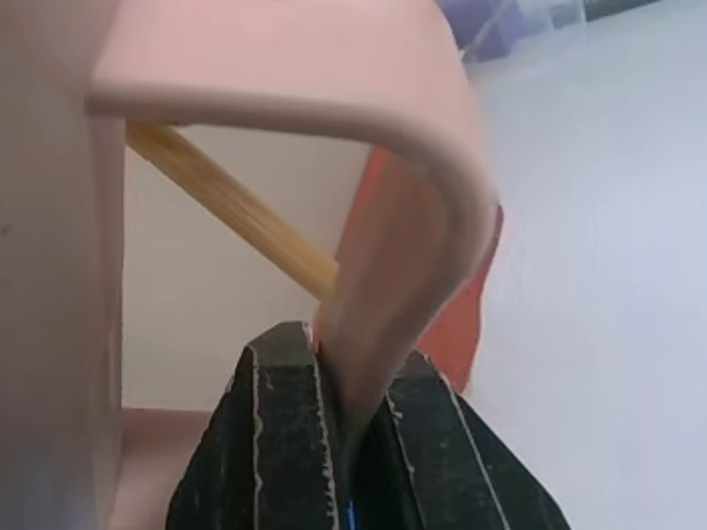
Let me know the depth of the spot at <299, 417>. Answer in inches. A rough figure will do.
3 in
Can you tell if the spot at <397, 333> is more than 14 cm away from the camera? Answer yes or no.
no
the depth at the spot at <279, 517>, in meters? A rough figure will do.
0.06 m
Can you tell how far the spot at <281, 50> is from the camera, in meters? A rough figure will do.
0.06 m
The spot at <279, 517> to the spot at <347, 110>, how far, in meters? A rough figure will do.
0.03 m
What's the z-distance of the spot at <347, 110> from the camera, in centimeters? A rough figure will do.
6 cm
